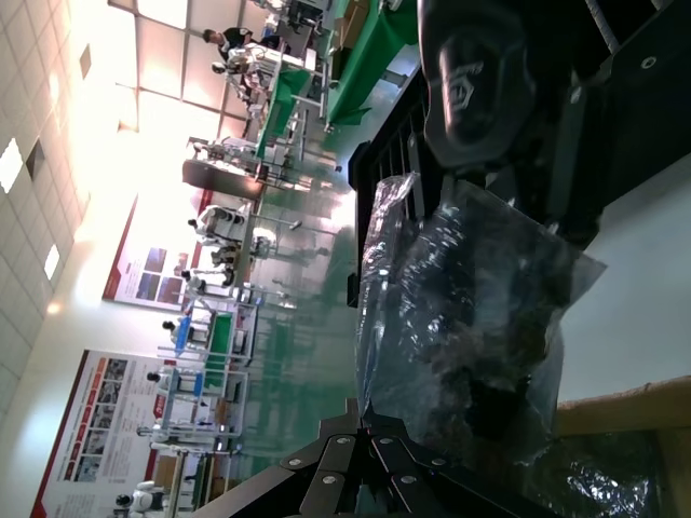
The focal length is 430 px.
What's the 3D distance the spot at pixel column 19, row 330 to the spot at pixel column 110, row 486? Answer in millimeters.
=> About 2733mm
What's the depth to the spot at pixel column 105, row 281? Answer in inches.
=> About 295.1in
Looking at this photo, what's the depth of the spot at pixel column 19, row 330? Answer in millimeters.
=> About 6166mm
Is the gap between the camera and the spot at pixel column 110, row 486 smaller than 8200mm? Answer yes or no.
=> Yes
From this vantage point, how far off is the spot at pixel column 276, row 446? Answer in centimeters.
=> About 457.5cm
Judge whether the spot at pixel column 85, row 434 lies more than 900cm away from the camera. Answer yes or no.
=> No
